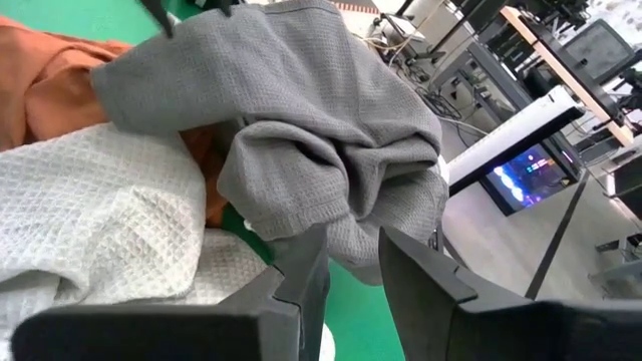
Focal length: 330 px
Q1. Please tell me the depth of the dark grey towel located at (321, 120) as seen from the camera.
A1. ~26.4cm

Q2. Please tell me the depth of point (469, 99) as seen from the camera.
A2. ~298.6cm

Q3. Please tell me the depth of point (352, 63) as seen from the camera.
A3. ~32.0cm

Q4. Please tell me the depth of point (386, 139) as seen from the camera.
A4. ~30.3cm

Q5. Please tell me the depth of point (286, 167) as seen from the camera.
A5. ~22.8cm

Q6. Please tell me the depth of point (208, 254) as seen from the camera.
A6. ~28.5cm

